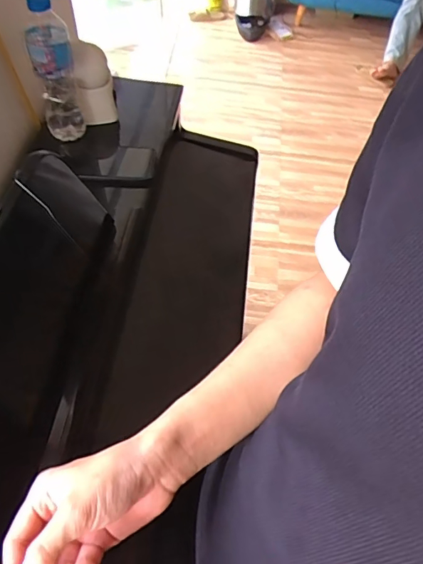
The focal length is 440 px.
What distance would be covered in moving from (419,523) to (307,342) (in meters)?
0.201

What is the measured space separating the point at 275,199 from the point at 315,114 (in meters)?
0.751

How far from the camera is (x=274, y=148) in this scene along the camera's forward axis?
7.106ft

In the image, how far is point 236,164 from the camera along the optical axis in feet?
3.222

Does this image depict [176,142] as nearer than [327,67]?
Yes

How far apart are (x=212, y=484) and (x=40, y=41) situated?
60.9 centimetres

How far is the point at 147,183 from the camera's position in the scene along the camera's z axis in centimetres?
70.3

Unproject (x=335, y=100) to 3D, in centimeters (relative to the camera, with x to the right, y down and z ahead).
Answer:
(70.0, -102.5, 246.9)

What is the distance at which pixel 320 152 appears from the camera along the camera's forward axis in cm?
222.3

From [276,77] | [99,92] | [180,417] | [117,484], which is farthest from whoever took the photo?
[276,77]

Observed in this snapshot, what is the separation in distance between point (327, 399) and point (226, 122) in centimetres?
233.0

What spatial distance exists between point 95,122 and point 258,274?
105.3 centimetres

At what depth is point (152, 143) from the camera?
3.412 feet

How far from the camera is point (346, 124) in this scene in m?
2.353

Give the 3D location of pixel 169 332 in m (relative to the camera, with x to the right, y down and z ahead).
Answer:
(-0.069, 0.083, 0.731)

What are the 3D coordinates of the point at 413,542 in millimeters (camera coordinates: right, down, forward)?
(82, 106, 178)

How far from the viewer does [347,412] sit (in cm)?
21.5

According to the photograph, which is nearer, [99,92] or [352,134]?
[99,92]

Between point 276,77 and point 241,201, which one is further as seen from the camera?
point 276,77

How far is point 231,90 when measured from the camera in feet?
8.407

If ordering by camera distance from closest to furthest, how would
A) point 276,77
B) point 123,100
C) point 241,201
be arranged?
point 123,100 → point 241,201 → point 276,77

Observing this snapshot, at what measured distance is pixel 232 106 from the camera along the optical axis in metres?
2.464

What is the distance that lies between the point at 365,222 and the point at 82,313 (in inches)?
19.59
